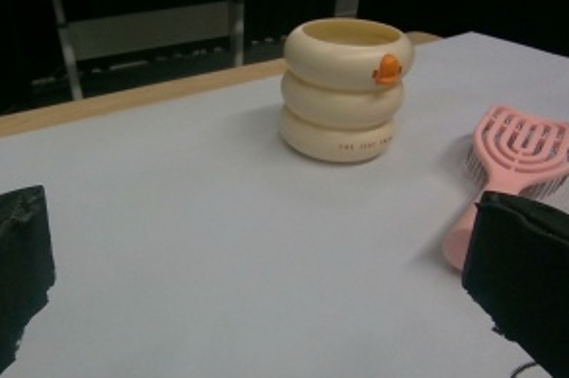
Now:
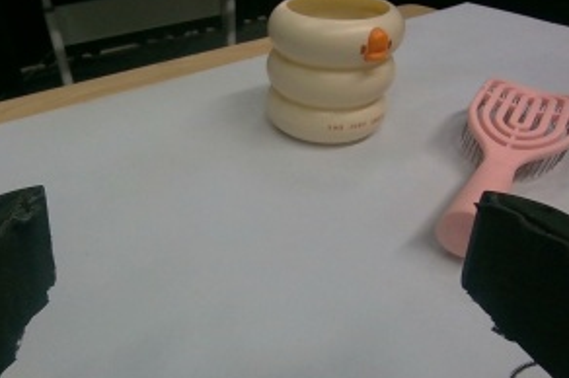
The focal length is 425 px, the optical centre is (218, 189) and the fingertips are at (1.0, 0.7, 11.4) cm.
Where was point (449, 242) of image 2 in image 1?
[454, 257]
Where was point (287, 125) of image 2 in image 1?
[299, 143]
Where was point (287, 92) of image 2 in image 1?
[300, 112]
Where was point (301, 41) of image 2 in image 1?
[315, 64]
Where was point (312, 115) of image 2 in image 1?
[324, 135]
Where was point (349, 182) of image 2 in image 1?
[359, 199]
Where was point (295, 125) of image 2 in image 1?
[307, 144]
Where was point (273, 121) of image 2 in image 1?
[286, 139]
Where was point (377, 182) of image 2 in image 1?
[385, 200]
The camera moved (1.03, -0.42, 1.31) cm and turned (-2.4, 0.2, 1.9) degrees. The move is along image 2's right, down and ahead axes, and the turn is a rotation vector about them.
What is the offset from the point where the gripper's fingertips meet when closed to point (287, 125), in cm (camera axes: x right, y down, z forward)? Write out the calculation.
Same point in image 1: (299, 143)
Lens distortion: small
Without the rotation = (299, 143) rotated by (2.4, -0.2, -1.9) degrees = (296, 122)
Shift in x = 296 − 287 = 9 px, too small to triangulate
Depth by eye ≈ 34.8 cm
Right of the camera = (x − centre x) × depth / focal length = (287 − 218) × 34.8 / 425 = 5.6 cm
Down from the camera = (y − centre y) × depth / focal length = (125 − 189) × 34.8 / 425 = -5.2 cm
From the fingertips = (right, down, depth) − fingertips = (5.6, -5.2, 34.8) − (1.0, 0.7, 11.4) = (4.6, -5.9, 23.4) cm
Between the fingers? no
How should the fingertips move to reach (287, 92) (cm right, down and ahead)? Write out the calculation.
Same point in image 1: (300, 112)
Lens distortion: small
Without the rotation = (300, 112) rotated by (2.4, -0.2, -1.9) degrees = (296, 91)
Shift in x = 296 − 287 = 9 px, too small to triangulate
Depth by eye ≈ 33.3 cm
Right of the camera = (x − centre x) × depth / focal length = (287 − 218) × 33.3 / 425 = 5.4 cm
Down from the camera = (y − centre y) × depth / focal length = (92 − 189) × 33.3 / 425 = -7.6 cm
From the fingertips = (right, down, depth) − fingertips = (5.4, -7.6, 33.3) − (1.0, 0.7, 11.4) = (4.4, -8.3, 21.9) cm
Between the fingers? no
